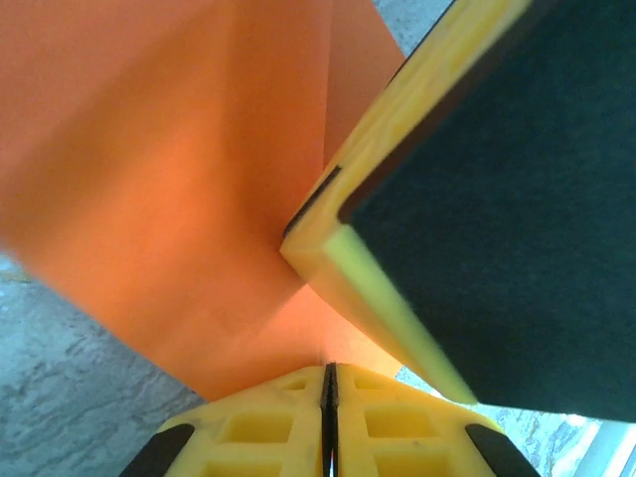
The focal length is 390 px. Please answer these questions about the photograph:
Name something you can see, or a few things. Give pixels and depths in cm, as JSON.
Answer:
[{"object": "paper", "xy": [179, 179], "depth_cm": 7.9}]

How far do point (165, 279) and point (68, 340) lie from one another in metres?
0.020

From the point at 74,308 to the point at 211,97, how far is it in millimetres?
49

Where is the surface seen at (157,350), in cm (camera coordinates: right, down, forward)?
(-3.3, 2.2, 7.7)

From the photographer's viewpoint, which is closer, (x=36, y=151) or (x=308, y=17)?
(x=36, y=151)

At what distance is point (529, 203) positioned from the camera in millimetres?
33

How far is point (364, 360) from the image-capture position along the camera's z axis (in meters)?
0.100

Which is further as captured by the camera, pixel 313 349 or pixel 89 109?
pixel 313 349

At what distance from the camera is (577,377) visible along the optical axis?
46 millimetres

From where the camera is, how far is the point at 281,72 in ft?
0.290

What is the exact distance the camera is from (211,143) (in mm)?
82

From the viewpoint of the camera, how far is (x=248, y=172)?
8.5cm

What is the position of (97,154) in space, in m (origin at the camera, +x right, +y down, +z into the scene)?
(-0.042, -0.016, 0.072)

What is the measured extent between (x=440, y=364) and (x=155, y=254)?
5.7cm

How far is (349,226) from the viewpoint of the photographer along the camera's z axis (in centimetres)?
4.1

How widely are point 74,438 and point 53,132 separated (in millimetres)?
56

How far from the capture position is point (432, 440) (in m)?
0.058
